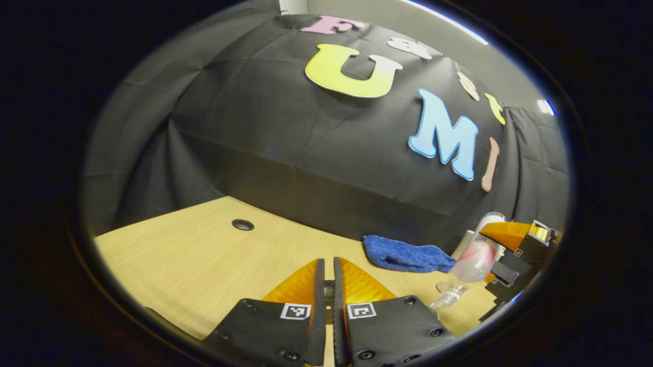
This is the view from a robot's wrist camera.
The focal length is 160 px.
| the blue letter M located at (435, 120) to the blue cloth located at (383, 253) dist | 54.2 cm. |
